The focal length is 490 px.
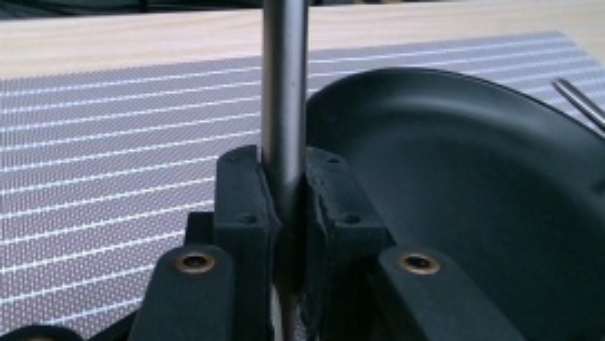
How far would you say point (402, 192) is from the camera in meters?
0.245

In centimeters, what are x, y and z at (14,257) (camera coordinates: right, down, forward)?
(-11.2, 3.4, 17.6)

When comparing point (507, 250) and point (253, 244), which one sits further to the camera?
point (507, 250)

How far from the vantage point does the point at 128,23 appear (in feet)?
0.959

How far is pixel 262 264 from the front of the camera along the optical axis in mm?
78

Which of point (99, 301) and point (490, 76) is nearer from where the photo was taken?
point (99, 301)

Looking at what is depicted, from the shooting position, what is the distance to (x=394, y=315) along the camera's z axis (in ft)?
0.226

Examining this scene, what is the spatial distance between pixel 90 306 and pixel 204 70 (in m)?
0.156

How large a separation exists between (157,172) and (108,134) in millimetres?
34

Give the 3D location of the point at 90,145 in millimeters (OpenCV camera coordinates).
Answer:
(-102, -12, 222)

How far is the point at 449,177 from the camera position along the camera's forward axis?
261 mm

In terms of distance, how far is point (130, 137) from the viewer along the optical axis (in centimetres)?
23.2

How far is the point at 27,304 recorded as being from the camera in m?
0.167

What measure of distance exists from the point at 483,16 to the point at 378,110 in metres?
0.208

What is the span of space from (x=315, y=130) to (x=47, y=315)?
0.469 ft

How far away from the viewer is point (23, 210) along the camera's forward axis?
0.190 meters

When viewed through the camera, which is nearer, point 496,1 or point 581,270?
point 581,270
